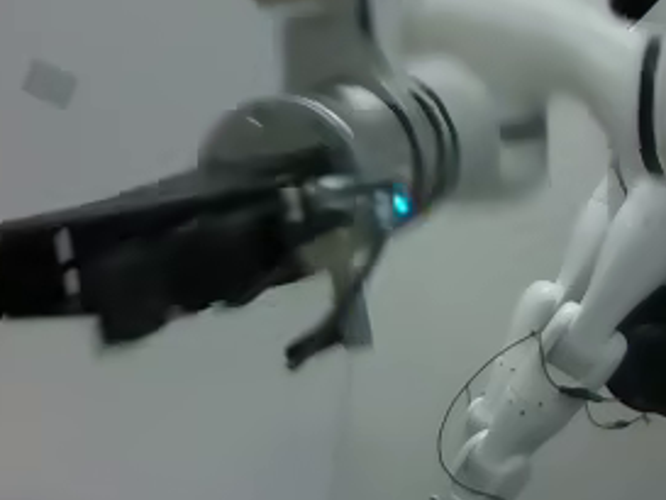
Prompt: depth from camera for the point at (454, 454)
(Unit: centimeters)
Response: 207.8 cm

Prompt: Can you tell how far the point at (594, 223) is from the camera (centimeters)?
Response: 224.2 cm

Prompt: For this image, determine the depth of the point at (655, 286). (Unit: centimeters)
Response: 207.8 cm

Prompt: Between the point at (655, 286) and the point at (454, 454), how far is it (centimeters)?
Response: 35.4 cm

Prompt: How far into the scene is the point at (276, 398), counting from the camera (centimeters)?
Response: 86.2 cm

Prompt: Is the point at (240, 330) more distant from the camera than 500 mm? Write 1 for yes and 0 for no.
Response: 1

